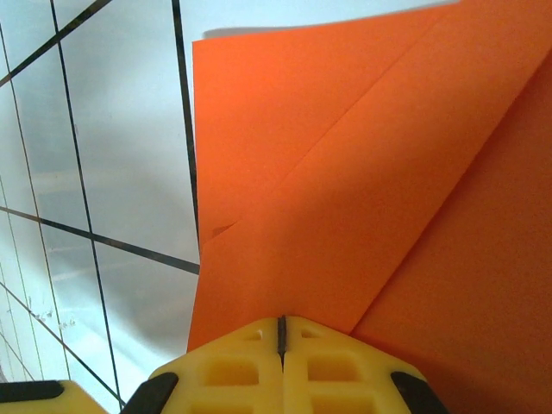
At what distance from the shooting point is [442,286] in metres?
0.07

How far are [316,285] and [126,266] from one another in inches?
4.37

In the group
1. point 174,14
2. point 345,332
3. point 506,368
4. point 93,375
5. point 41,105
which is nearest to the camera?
point 506,368

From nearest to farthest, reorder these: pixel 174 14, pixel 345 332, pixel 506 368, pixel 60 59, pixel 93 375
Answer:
1. pixel 506 368
2. pixel 345 332
3. pixel 174 14
4. pixel 60 59
5. pixel 93 375

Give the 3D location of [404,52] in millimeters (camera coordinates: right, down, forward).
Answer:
(23, -29, 61)

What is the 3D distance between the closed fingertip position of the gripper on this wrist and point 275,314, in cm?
0.6

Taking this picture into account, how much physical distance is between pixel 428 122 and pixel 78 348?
0.27m

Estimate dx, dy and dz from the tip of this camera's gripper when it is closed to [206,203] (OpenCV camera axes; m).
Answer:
(-0.023, -0.037, 0.012)

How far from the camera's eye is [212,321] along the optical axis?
0.373 feet

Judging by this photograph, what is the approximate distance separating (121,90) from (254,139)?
7.6 centimetres

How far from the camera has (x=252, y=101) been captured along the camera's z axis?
0.09 m

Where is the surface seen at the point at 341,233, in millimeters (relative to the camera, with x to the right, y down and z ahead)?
(15, 5, 76)

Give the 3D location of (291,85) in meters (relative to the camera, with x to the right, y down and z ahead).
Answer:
(0.004, -0.029, 0.078)

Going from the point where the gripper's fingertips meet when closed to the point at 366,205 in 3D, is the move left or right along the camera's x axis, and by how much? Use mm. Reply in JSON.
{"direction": "right", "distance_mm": 17}

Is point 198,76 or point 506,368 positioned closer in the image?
point 506,368

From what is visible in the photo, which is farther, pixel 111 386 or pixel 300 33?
pixel 111 386

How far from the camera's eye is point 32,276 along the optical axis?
29.4 centimetres

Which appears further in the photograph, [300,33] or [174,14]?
[174,14]

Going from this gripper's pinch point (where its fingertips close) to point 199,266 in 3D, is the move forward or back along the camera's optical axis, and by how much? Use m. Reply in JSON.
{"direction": "forward", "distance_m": 0.026}

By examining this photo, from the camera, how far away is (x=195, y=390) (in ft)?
0.19

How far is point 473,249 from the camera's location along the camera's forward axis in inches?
2.36

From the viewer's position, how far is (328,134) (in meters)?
0.07

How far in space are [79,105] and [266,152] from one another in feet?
0.41

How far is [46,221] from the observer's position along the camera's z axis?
0.23 m

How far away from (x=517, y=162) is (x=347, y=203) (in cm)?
3.1

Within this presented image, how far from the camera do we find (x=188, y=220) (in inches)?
4.64

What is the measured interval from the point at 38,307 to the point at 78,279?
0.434 ft
